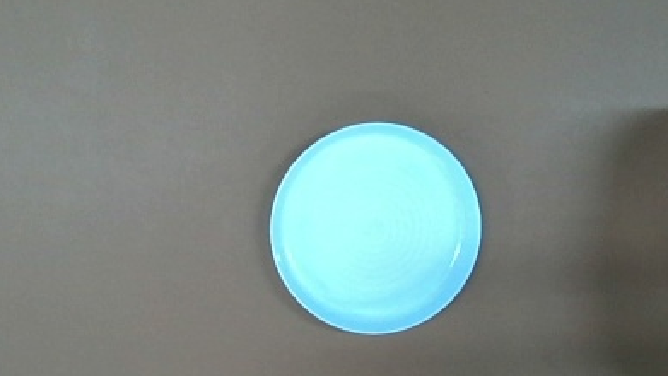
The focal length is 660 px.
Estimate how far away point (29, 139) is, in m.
0.587
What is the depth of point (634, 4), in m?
0.576
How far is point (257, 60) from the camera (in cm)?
58.0
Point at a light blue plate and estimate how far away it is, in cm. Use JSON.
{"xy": [378, 216], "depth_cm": 59.5}
